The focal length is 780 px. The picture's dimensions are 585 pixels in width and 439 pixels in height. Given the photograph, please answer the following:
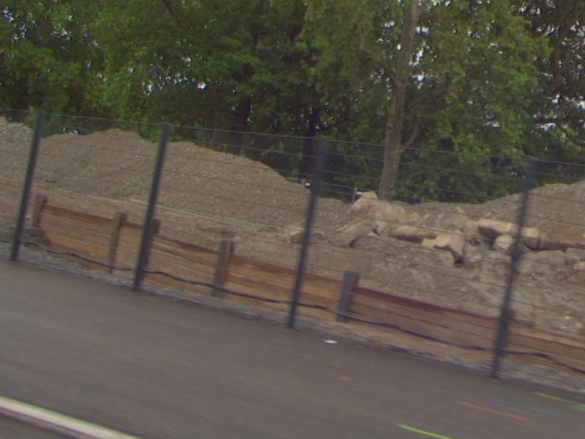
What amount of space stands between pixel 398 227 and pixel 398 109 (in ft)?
38.2

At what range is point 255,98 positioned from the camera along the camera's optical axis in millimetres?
47046

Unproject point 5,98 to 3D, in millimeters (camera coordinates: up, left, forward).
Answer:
(11557, 27400, 83909)

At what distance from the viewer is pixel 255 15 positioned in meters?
44.9

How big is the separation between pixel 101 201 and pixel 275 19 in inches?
708

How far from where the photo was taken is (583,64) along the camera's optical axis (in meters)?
41.5

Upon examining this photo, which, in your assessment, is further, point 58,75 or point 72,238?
point 58,75

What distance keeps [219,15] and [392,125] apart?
12.1 metres

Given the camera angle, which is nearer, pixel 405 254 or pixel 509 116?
pixel 405 254

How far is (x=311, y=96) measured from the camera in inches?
1603

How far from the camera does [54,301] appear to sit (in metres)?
8.96

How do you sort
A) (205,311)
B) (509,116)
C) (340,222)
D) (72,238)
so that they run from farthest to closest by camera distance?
1. (509,116)
2. (340,222)
3. (72,238)
4. (205,311)

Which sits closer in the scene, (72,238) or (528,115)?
(72,238)

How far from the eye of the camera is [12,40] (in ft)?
253

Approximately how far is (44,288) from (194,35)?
1398 inches

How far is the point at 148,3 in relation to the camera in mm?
40879

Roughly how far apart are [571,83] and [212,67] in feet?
67.4

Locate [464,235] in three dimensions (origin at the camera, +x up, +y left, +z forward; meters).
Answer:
(-0.46, -5.22, 23.06)

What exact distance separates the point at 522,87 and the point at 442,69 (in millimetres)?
4255

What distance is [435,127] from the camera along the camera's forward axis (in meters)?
39.9

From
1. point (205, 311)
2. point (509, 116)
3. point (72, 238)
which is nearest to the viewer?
point (205, 311)

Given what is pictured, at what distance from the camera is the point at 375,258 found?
23.2m

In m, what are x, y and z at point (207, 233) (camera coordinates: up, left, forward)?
(-0.42, 2.53, 25.49)
